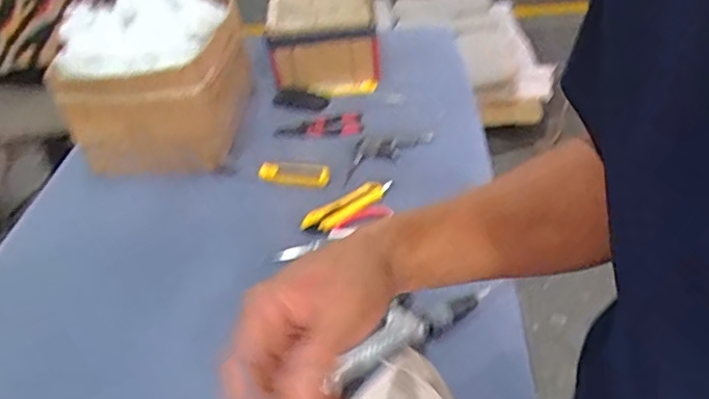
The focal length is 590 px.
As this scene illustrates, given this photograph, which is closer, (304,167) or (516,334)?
(516,334)

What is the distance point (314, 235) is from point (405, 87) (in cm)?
43.0

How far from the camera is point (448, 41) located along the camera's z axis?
1.276m

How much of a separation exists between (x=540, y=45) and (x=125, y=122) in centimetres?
221.8

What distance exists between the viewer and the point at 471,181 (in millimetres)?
960

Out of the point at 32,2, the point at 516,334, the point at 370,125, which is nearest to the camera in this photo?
the point at 516,334

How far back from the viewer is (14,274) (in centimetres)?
80.3

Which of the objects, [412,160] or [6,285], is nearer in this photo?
[6,285]

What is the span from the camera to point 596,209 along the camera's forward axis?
412 mm

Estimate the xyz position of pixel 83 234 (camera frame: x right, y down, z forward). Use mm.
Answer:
(-389, 50, 851)

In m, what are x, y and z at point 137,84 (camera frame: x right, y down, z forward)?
(-0.315, -0.167, 0.863)

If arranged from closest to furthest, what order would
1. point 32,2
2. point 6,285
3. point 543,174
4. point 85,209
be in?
1. point 543,174
2. point 6,285
3. point 85,209
4. point 32,2

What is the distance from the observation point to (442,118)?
3.364 ft

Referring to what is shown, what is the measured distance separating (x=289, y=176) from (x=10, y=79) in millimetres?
1299

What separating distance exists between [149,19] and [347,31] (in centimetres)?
35.3

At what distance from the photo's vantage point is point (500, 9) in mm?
2685

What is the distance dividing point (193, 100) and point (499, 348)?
1.880ft

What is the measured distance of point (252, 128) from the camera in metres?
1.017

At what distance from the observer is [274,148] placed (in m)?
0.978

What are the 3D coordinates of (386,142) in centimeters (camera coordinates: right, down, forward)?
(5.3, -9.5, 99.9)

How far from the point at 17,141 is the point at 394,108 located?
1675 millimetres

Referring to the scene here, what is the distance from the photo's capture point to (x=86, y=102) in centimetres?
89.4

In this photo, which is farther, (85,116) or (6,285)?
(85,116)
